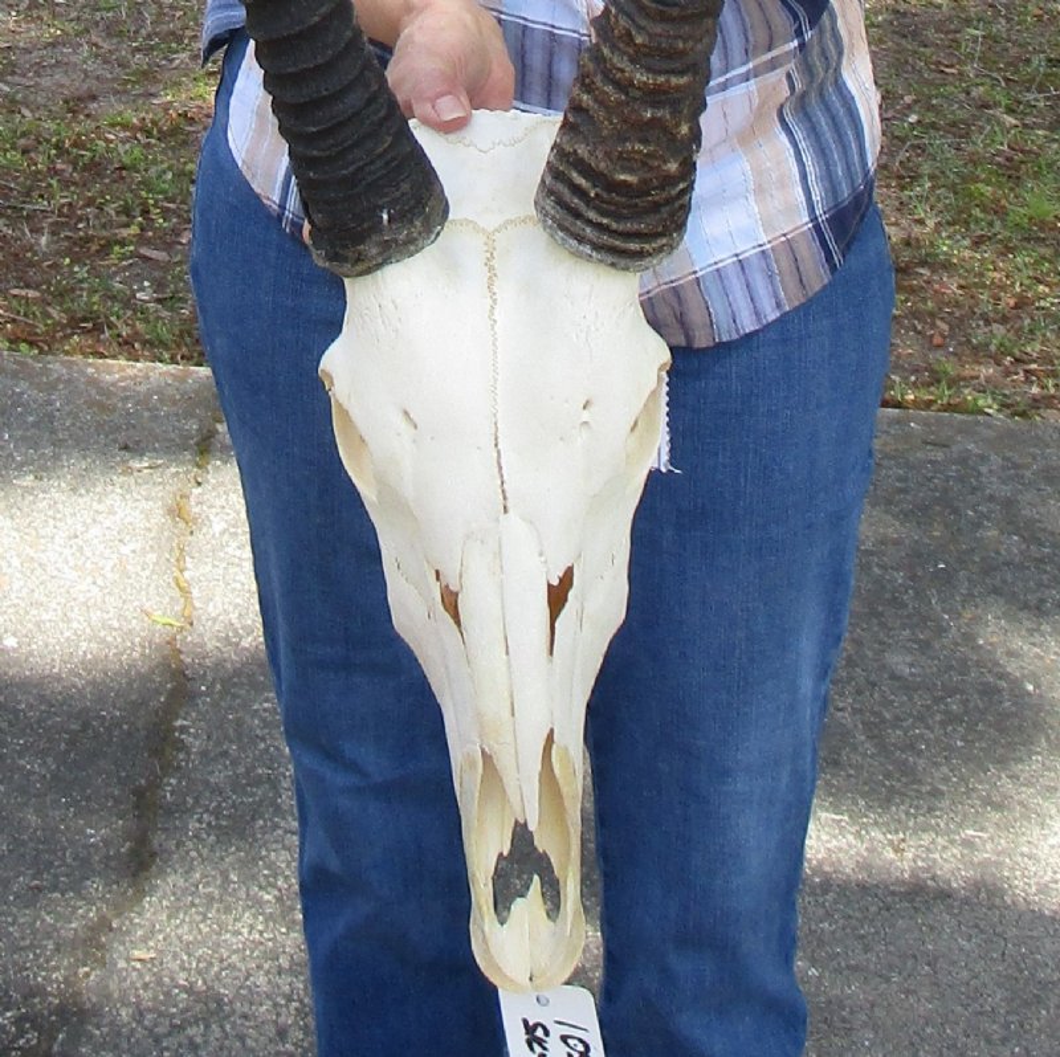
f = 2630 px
The actual length of the eye socket at pixel (351, 447) is close to 2.4 inches.
The photo places the skull snout at a depth of 45.9 inches.
Physically, out of the skull snout and the white bone skull at pixel (500, 503), the larger is the white bone skull.
The span of the nasal bone at pixel (510, 654) from edge to edge is 1.4 inches.
Judging from the image, the nasal bone at pixel (510, 654) is about 5.4 inches long.
